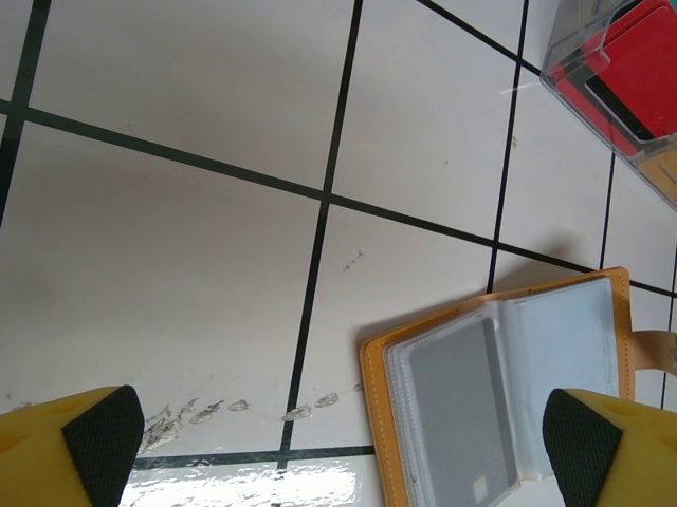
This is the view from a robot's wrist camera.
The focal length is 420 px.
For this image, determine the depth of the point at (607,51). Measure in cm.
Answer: The distance between the lens and the point at (607,51) is 21.2 centimeters.
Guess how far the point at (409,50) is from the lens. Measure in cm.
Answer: The point at (409,50) sits 18.4 centimeters from the camera.
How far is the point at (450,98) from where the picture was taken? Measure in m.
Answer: The point at (450,98) sits 0.196 meters from the camera.
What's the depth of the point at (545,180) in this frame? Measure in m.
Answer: Seen from the camera, the point at (545,180) lies at a depth of 0.232 meters.
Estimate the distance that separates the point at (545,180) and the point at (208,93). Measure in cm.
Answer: The direct distance between the point at (545,180) and the point at (208,93) works out to 18.4 centimeters.
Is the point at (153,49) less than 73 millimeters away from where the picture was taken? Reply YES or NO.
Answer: NO
